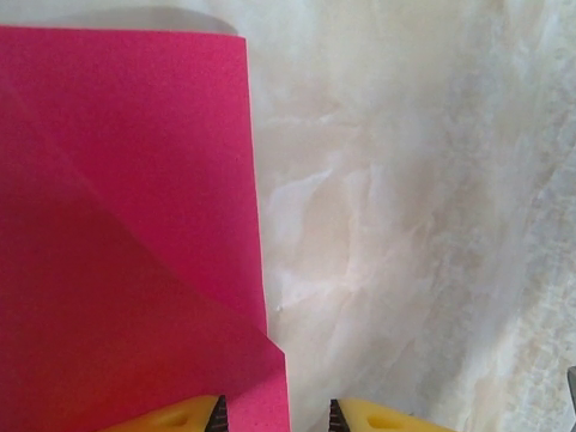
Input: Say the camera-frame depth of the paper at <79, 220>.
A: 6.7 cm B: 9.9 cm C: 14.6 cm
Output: A
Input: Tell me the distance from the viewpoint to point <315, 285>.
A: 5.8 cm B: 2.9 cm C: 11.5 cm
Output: C
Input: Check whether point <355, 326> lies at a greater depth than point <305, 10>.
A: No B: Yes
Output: B
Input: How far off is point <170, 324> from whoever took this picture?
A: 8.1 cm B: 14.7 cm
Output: A
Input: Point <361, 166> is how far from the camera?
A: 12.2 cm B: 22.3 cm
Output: A
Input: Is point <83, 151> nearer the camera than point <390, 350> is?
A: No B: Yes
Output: B
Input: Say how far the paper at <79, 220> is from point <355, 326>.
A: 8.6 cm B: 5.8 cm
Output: A
